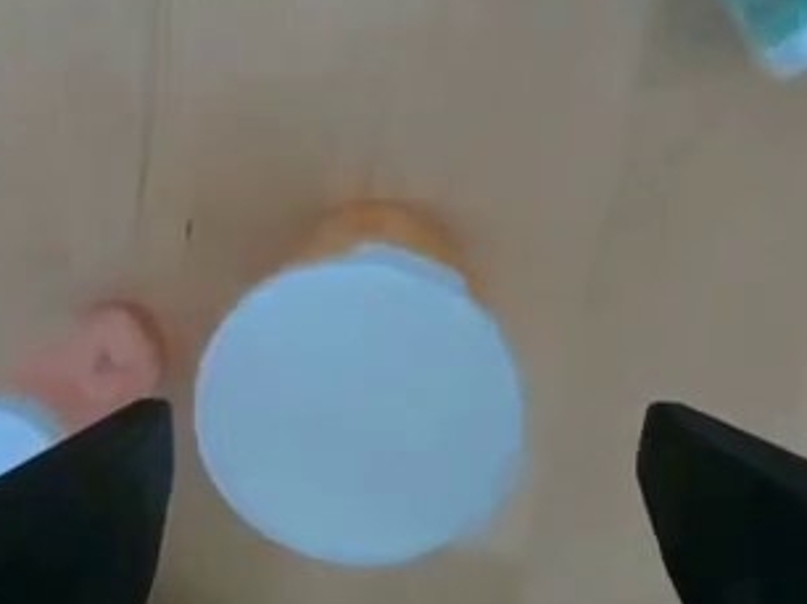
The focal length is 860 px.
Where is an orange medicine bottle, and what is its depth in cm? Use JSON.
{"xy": [357, 404], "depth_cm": 11.7}
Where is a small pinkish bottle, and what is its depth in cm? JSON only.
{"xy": [6, 439], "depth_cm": 12.7}
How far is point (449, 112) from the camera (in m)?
0.168
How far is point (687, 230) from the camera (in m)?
0.171
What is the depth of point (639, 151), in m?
0.167
